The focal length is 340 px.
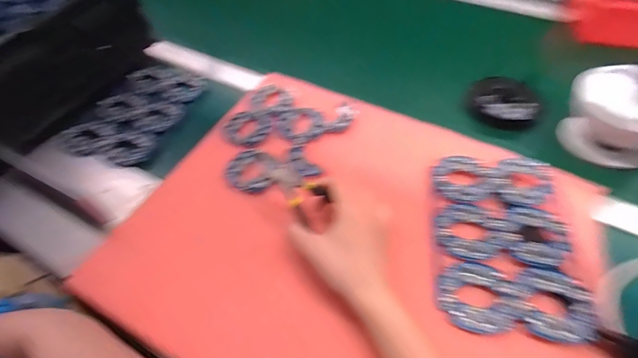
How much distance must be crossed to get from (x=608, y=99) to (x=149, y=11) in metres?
0.701

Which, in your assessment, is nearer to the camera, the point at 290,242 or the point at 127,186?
the point at 290,242

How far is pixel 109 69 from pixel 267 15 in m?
0.659

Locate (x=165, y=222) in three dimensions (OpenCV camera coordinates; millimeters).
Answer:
(-184, 52, 410)

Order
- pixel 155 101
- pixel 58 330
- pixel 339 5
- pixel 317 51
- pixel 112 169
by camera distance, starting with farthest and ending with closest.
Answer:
pixel 317 51 > pixel 339 5 > pixel 155 101 > pixel 112 169 > pixel 58 330

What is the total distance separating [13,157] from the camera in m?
0.419

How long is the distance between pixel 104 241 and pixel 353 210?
287mm

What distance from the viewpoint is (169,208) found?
418 mm

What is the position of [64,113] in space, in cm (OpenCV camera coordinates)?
(-37.1, -9.6, 49.9)

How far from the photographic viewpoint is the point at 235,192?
419 mm

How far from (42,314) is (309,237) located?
0.228 m

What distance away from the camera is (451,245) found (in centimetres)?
36.0

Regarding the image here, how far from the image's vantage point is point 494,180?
0.399m

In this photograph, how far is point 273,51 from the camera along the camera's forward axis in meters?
1.218

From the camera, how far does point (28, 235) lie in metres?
0.408

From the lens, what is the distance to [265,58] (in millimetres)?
1210

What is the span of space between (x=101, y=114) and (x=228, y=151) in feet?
0.728

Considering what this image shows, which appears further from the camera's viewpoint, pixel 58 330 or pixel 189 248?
pixel 189 248

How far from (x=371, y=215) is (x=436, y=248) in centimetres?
7.8

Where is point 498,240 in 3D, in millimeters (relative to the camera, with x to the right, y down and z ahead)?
(187, 65, 357)

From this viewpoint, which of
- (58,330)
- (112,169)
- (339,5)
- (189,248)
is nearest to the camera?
(58,330)

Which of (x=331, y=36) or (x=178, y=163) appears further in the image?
(x=331, y=36)

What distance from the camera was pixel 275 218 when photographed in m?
0.402
